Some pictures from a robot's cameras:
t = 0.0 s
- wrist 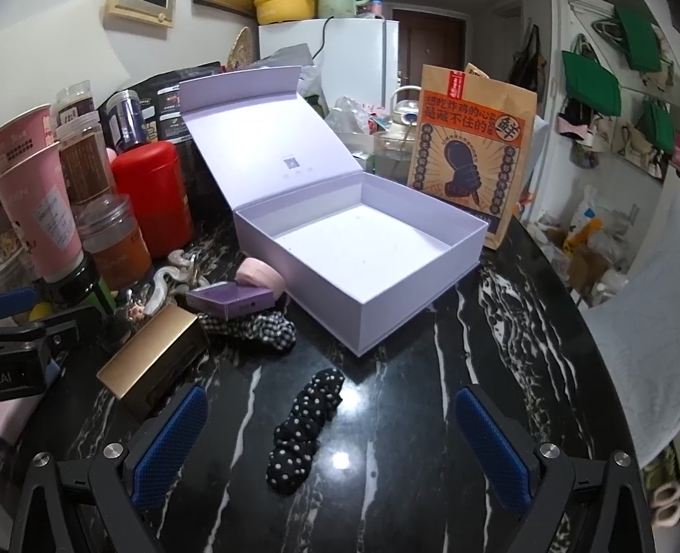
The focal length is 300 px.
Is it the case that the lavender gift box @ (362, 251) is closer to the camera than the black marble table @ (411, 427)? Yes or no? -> No
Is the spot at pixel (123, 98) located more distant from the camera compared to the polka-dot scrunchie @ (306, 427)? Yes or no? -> Yes
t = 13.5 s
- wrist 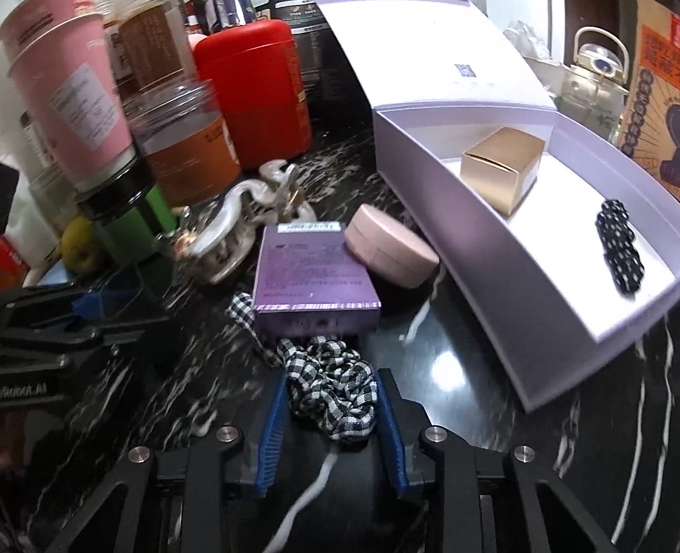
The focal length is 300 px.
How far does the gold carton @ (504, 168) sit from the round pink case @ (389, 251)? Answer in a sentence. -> The estimated distance from the gold carton @ (504, 168) to the round pink case @ (389, 251) is 115 mm.
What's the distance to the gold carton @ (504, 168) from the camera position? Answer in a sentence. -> From where the picture was taken, the gold carton @ (504, 168) is about 173 mm away.
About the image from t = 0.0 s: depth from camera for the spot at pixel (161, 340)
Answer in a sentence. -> The depth at the spot at pixel (161, 340) is 212 mm.
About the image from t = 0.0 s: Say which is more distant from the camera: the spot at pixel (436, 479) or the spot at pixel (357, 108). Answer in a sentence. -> Between the spot at pixel (436, 479) and the spot at pixel (357, 108), the more distant from the lens is the spot at pixel (357, 108).
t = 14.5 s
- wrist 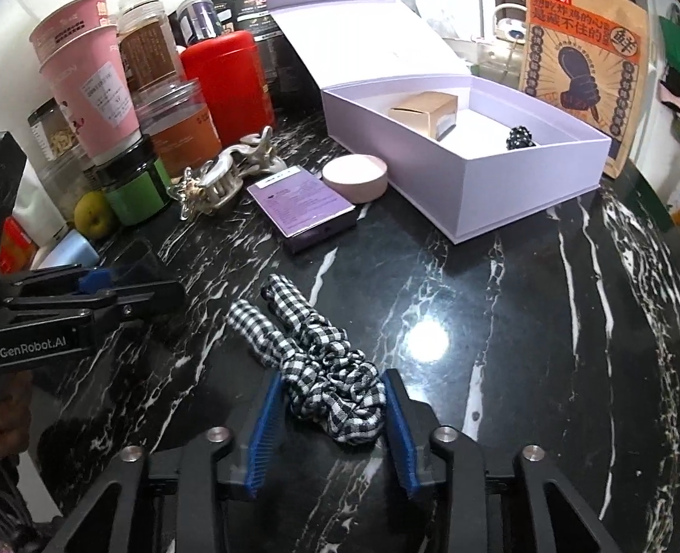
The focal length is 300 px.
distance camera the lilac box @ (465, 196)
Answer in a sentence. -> The camera's distance to the lilac box @ (465, 196) comes out to 159 mm.
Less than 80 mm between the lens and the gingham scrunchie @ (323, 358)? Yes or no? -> No
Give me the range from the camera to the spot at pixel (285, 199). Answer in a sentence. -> The spot at pixel (285, 199) has a depth from the camera of 212 mm.
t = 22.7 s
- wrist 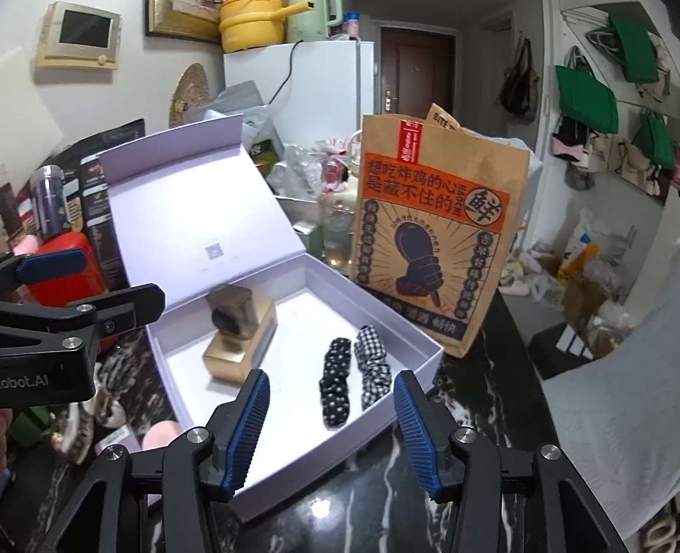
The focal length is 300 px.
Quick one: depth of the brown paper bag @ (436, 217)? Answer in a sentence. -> The brown paper bag @ (436, 217) is at a depth of 262 mm.
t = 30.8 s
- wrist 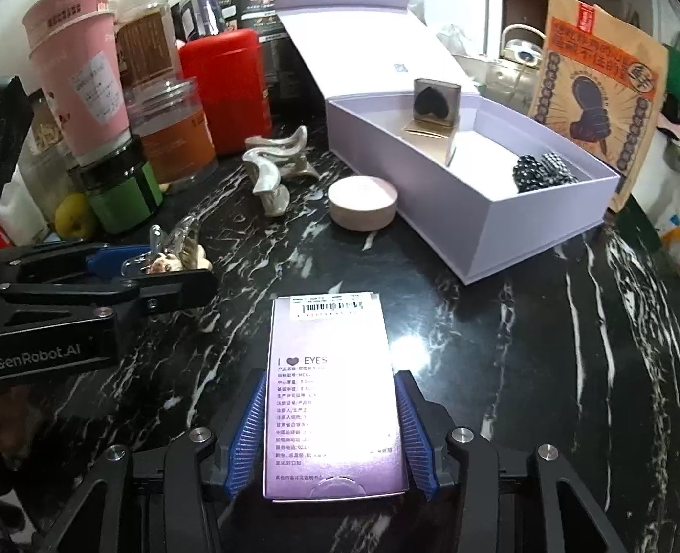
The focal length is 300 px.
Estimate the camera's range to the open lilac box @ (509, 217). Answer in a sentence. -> From the lens, the open lilac box @ (509, 217) is about 146 mm away.
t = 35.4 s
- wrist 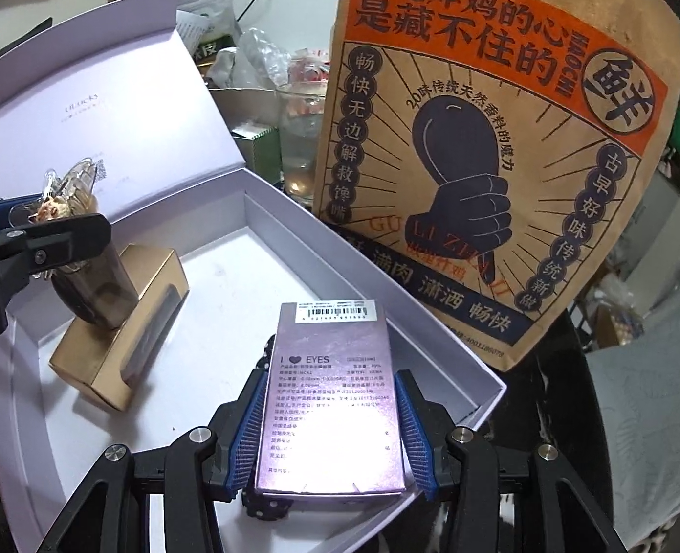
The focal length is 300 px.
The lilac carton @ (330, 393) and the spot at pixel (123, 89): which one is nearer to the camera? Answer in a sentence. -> Of the lilac carton @ (330, 393) and the spot at pixel (123, 89), the camera is closer to the lilac carton @ (330, 393).
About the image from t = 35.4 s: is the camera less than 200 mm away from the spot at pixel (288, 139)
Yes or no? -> No
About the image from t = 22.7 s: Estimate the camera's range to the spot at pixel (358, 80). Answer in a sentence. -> The image puts the spot at pixel (358, 80) at a depth of 836 mm.
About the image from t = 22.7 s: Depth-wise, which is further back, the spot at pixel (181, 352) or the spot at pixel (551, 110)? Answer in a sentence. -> Between the spot at pixel (551, 110) and the spot at pixel (181, 352), the one that lies farther from the camera is the spot at pixel (551, 110).
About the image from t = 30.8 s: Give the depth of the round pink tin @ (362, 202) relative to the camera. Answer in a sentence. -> Along the camera's viewing axis, the round pink tin @ (362, 202) is 198 mm out.
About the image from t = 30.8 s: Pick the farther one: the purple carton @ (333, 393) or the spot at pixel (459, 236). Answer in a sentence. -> Comparing the purple carton @ (333, 393) with the spot at pixel (459, 236), the object at greater depth is the spot at pixel (459, 236).
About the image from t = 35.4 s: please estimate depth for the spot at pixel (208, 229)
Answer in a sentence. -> The spot at pixel (208, 229) is at a depth of 218 mm.
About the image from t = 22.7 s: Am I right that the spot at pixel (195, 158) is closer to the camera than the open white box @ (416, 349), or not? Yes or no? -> No
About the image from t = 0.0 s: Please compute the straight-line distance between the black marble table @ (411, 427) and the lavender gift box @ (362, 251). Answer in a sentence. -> The actual distance between the black marble table @ (411, 427) and the lavender gift box @ (362, 251) is close to 228 mm.
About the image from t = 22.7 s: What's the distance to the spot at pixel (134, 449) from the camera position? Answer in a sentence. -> Measured from the camera, the spot at pixel (134, 449) is 193 mm away.
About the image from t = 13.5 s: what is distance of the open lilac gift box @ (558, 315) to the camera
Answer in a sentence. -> The open lilac gift box @ (558, 315) has a depth from the camera of 86 mm.
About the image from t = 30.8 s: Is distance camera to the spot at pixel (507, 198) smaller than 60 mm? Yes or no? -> No
